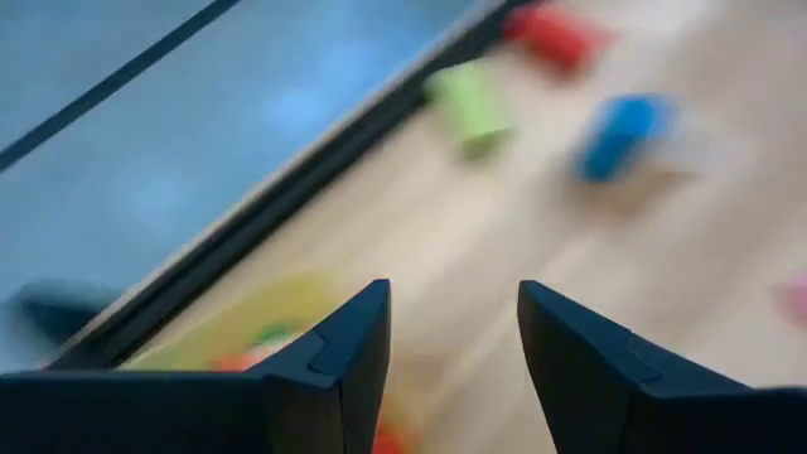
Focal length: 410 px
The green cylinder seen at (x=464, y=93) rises 0.026m from the work surface.
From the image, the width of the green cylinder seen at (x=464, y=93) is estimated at 0.038m.
